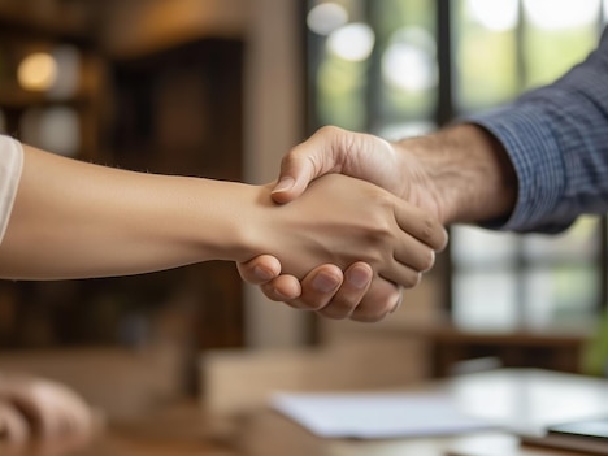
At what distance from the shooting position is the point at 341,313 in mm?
1172

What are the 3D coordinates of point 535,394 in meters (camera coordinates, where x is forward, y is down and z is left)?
(1.60, 0.26, -0.36)

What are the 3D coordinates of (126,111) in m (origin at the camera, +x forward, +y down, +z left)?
(6.40, -0.71, 1.08)

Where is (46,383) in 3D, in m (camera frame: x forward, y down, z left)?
(1.50, 0.22, 0.37)

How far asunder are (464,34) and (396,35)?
1.67ft

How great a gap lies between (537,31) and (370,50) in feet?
4.07

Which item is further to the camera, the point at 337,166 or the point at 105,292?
the point at 105,292

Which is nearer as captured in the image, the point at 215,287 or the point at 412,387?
the point at 412,387

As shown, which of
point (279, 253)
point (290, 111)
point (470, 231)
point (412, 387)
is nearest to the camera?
point (279, 253)

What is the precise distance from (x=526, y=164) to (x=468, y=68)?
3548 mm

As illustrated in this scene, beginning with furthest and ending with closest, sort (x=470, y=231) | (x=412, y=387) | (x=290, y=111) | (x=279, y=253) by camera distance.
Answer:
(x=290, y=111) > (x=470, y=231) > (x=412, y=387) > (x=279, y=253)

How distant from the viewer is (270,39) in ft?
19.2

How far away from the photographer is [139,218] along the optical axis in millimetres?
1015

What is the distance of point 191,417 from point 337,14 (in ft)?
14.4

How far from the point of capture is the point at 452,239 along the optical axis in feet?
15.7

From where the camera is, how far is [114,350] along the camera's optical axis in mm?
5485

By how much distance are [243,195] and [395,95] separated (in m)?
4.17

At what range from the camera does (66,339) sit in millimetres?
5834

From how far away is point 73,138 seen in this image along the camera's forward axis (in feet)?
19.4

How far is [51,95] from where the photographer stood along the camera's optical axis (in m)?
5.68

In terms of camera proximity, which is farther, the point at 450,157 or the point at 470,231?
the point at 470,231

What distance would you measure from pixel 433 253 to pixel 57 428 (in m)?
0.56

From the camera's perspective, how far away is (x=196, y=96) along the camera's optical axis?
6155 mm
